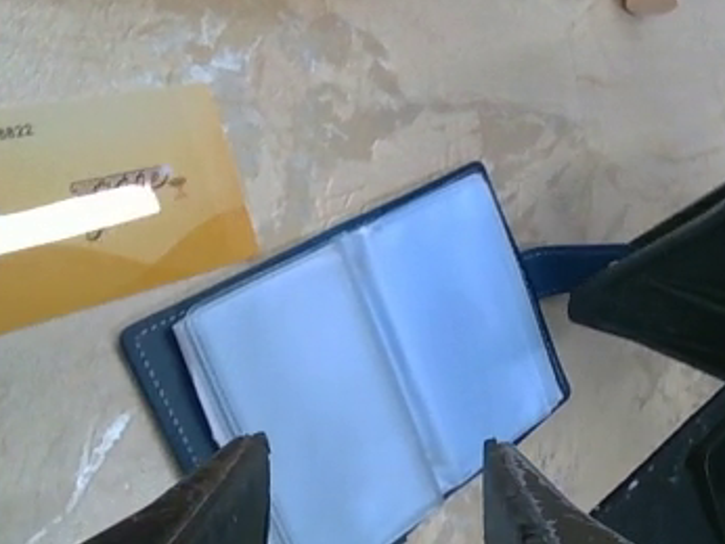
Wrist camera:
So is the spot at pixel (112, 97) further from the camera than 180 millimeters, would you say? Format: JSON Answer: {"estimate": true}
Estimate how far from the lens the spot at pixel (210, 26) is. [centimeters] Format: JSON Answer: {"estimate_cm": 25.2}
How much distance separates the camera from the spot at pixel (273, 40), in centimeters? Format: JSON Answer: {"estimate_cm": 26.6}
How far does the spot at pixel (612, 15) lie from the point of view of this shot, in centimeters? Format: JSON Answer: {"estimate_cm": 39.8}
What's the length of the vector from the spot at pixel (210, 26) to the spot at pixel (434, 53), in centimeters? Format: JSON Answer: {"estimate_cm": 9.5}
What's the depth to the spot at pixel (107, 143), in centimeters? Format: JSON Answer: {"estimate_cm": 22.6}
